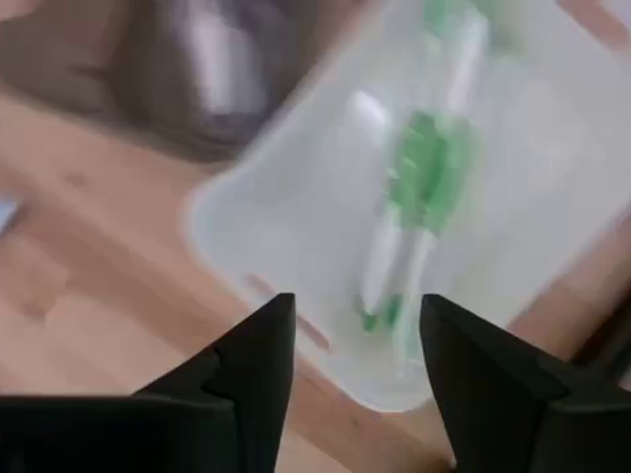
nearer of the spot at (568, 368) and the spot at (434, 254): the spot at (568, 368)
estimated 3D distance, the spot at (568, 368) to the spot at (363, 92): 21.4 centimeters
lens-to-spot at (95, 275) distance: 28.7 centimeters
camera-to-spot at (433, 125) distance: 25.0 centimeters
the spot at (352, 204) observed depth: 26.1 centimeters
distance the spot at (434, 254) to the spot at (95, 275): 22.2 centimeters
